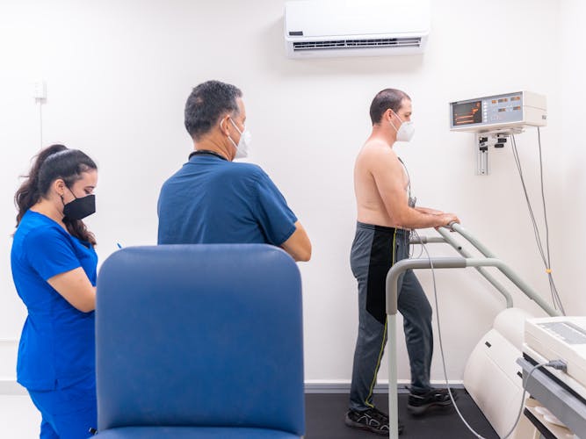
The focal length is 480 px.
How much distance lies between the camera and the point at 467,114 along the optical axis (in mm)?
2570

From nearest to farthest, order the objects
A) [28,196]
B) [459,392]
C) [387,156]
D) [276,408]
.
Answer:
[276,408] → [28,196] → [387,156] → [459,392]

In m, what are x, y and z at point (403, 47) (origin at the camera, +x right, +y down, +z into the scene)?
(0.64, -0.99, 2.77)

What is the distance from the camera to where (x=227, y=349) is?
1014 mm

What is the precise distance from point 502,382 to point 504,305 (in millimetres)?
756

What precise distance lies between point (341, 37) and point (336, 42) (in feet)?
0.19

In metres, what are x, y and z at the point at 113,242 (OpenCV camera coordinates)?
(-1.13, 0.15, 3.01)

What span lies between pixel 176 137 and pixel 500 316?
2114mm

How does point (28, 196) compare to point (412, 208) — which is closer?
point (28, 196)

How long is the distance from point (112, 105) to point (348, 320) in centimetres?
196

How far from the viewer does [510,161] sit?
2857 millimetres

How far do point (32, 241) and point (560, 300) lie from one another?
2.76m

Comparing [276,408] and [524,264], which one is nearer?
[276,408]

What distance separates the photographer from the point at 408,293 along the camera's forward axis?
247 cm

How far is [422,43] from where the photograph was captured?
2.74 m

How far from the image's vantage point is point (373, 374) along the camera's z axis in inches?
93.4

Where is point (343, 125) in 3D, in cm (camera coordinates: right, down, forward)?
(31, -57, 291)

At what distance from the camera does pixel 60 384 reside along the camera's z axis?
59.9 inches

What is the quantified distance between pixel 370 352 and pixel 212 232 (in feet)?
4.39

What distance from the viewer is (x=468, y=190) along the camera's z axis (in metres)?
2.88

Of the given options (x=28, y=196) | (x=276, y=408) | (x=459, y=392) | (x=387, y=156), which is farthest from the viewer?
(x=459, y=392)

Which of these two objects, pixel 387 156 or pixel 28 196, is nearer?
pixel 28 196

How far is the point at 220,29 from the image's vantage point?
115 inches
